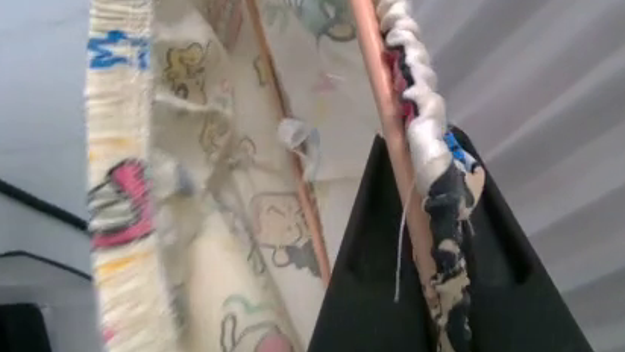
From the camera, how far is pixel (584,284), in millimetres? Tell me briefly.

From where the picture was taken, pixel (584,284) is about 1248mm away.

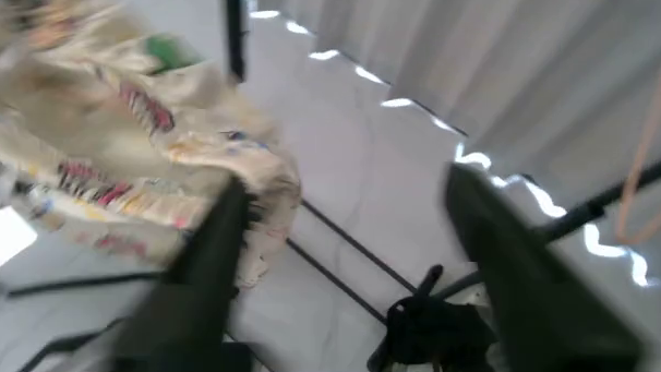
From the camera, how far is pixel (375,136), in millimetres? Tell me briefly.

From where the picture was taken, pixel (375,136) is about 1417mm away.

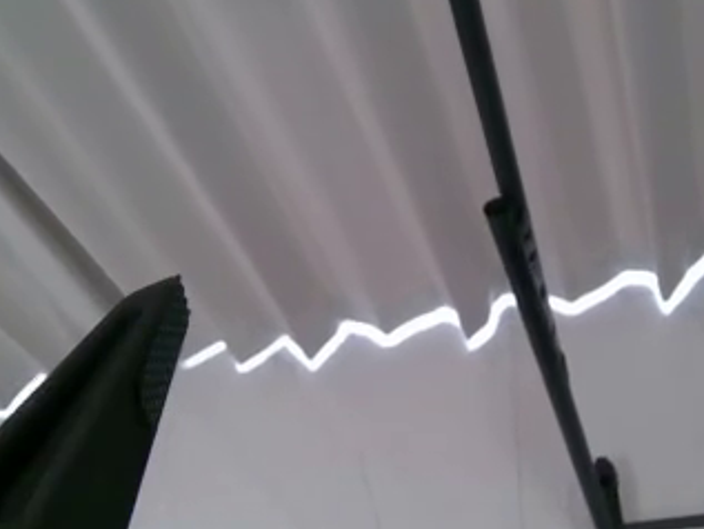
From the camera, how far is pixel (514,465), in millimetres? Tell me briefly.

From where the picture was taken, pixel (514,465) is about 1260mm away.

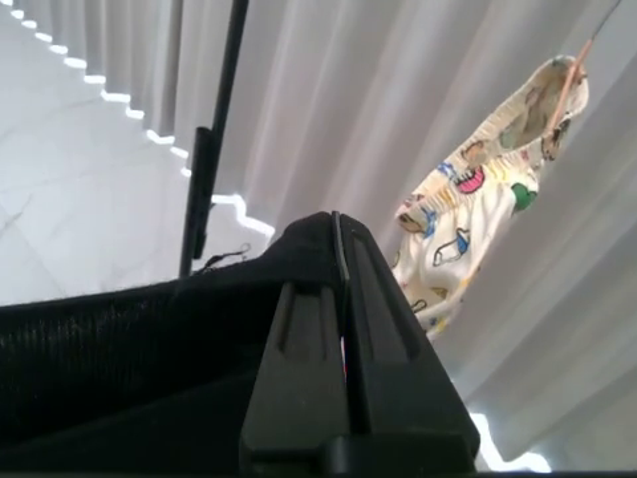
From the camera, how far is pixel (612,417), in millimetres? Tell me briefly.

From where the picture was taken, pixel (612,417) is about 1080mm away.

